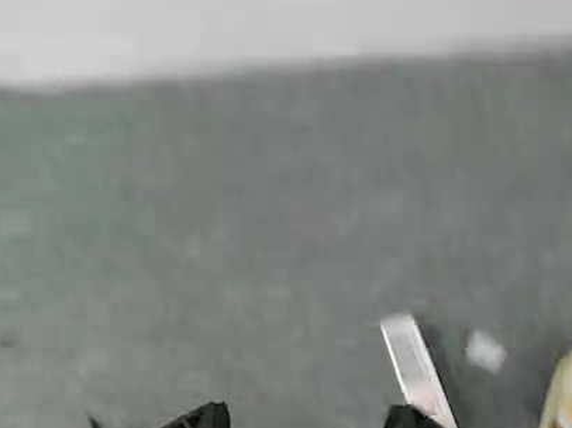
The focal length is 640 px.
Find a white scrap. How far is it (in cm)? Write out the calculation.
Pixel: (486, 349)
Opposite edges: (468, 343), (505, 359)
Size in the image = sqrt((505 - 468)**2 + (359 - 343)**2) = 40 px
Physical size ~ 1.6 cm
Distance = focal length * physical size / size in the image = 640 * 1.6 / 40 = 25.6 cm
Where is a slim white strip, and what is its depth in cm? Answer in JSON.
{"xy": [416, 370], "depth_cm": 27.2}
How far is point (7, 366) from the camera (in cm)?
33.8
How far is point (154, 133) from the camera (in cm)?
37.3
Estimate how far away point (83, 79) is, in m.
0.41
